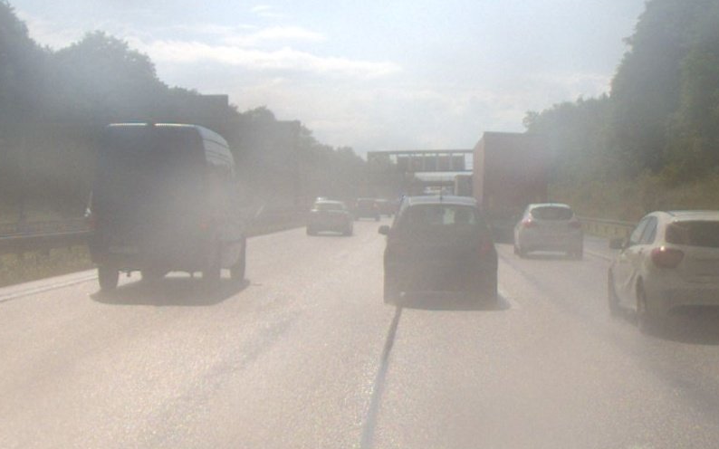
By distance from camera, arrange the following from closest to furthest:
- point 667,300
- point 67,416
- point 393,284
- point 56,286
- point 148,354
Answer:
point 67,416 < point 148,354 < point 667,300 < point 393,284 < point 56,286

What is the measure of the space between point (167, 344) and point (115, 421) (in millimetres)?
5793

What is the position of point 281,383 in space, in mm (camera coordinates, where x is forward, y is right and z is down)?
(12385, -656, 1274)

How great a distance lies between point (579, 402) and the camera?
1103 cm

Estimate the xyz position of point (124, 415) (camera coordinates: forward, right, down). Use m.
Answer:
(10.35, -1.63, 1.26)

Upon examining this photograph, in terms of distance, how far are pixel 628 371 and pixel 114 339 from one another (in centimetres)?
579

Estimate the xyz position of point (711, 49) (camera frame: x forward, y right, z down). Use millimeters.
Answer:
(77415, 18886, -8995)

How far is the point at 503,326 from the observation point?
1794 cm

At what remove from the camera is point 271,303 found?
2206 centimetres

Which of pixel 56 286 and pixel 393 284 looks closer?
pixel 393 284

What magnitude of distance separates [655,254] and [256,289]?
32.7 ft

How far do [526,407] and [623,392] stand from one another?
1198mm

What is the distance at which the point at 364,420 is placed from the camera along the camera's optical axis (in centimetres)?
1029

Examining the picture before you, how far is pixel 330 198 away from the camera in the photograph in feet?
208

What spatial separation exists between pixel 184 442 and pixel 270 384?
3.02 metres

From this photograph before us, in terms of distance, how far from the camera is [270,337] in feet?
53.3

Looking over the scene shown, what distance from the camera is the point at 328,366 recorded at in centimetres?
1348

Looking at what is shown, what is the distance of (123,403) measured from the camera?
1098cm

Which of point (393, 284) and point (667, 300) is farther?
point (393, 284)

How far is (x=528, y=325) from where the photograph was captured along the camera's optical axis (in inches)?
715

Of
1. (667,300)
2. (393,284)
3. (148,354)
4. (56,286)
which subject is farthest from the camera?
(56,286)

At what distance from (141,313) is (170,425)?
9758 millimetres

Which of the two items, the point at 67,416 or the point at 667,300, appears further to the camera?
the point at 667,300
